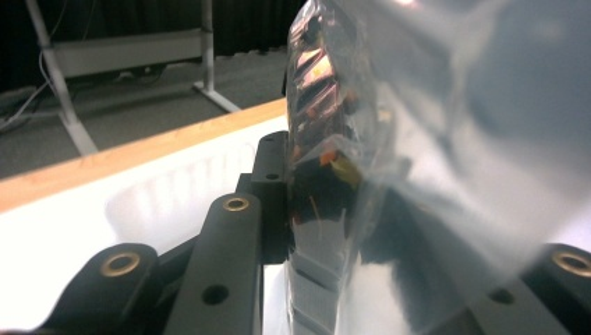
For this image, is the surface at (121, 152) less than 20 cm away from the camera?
Nope
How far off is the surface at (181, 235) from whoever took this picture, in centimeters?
~27.9 cm
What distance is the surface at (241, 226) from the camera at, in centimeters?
~6.8 cm
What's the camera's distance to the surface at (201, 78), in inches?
~82.6 in
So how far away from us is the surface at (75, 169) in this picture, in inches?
~13.6 in
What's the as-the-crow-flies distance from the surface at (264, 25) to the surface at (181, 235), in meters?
~2.498 m
